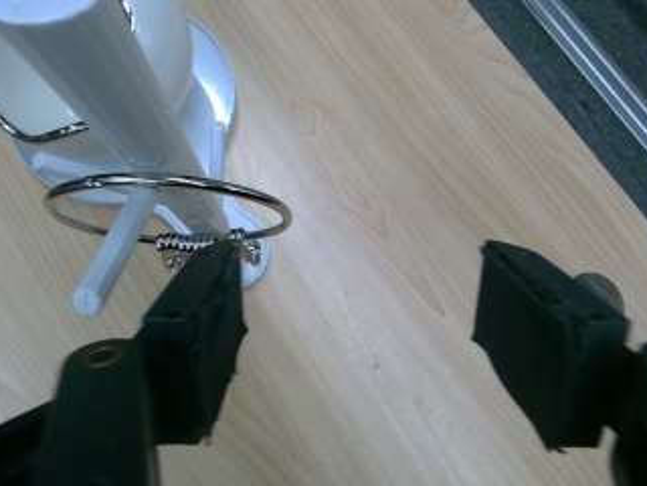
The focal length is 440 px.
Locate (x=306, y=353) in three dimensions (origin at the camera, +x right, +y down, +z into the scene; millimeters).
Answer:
(-12, 78, 313)

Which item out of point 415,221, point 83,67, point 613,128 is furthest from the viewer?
point 613,128

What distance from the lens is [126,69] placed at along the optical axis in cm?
8.6

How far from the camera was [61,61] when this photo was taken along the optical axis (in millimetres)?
75

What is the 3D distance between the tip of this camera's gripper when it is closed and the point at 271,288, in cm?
21.3

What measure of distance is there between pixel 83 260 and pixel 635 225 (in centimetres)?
43.0

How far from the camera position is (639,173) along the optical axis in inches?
42.02

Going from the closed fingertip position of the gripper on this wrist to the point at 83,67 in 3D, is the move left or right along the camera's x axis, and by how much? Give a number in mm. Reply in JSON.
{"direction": "left", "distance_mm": 52}

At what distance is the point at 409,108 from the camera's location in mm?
359

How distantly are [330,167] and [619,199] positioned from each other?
0.796ft

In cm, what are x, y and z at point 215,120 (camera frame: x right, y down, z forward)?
(-8.3, -9.3, 33.5)

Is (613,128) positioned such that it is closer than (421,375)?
No

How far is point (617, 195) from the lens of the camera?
0.364m

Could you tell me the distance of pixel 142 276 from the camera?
0.312 m

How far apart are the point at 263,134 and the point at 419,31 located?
16.5cm

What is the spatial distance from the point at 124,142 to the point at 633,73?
1348 mm

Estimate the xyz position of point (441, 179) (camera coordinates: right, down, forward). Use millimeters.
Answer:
(94, -51, 350)

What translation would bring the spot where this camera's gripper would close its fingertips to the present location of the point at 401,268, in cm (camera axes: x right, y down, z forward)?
(5.0, 1.3, 21.9)

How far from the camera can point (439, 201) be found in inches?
13.60

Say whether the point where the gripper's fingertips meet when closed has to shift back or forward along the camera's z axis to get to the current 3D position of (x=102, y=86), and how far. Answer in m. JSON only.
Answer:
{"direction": "back", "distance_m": 0.028}

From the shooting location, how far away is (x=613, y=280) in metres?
0.347

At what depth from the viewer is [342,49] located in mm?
364

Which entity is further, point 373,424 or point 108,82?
point 373,424

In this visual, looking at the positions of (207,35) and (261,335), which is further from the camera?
(207,35)

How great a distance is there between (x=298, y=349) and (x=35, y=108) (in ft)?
0.765

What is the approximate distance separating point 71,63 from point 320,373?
268mm

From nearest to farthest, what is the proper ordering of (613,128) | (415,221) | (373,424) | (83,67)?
(83,67)
(373,424)
(415,221)
(613,128)
